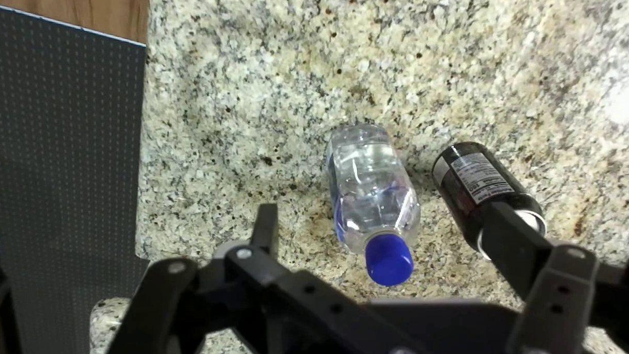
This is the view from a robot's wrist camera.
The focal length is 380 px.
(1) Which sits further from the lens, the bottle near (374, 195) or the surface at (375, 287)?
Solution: surface at (375, 287)
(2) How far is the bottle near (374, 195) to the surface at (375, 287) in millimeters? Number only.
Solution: 275
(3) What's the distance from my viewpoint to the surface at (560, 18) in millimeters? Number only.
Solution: 340
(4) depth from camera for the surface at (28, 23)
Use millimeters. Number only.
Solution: 1134
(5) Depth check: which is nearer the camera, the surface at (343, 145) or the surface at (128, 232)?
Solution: surface at (343, 145)
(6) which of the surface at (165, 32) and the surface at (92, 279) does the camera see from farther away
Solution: surface at (92, 279)
